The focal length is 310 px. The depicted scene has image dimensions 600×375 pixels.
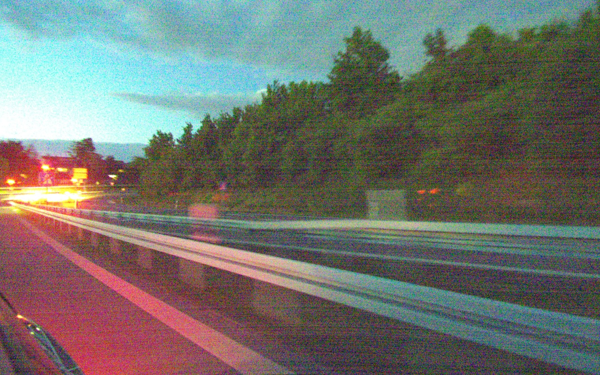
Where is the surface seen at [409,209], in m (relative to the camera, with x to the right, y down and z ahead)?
(7.34, 1.42, 20.13)

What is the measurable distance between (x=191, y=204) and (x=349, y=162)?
22443 mm

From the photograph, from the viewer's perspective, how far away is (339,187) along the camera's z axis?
25833 millimetres

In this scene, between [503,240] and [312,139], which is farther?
[312,139]

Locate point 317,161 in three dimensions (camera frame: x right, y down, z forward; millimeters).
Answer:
(2071, -2243, 28881)

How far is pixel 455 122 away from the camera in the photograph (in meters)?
21.7

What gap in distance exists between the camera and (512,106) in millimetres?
21246

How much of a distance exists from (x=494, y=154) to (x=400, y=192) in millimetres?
6047

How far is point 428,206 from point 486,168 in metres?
4.17

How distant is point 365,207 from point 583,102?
12802 mm

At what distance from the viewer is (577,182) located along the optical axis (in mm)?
16421

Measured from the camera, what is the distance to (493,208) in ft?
56.7

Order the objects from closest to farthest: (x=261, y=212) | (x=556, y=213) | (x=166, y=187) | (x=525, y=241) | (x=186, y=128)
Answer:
1. (x=525, y=241)
2. (x=556, y=213)
3. (x=261, y=212)
4. (x=166, y=187)
5. (x=186, y=128)

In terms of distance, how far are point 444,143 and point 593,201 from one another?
10181 mm

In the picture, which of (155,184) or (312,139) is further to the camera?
(155,184)

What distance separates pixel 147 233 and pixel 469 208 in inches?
664

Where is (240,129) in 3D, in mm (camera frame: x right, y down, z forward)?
(-7741, -7768, 44066)

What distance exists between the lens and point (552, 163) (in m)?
16.8

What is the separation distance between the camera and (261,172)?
107 feet

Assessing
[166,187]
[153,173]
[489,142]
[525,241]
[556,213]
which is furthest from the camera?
[153,173]

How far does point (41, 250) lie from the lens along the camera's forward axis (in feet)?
28.2

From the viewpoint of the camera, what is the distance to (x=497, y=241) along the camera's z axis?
5.06m

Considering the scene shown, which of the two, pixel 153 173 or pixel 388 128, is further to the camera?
pixel 153 173
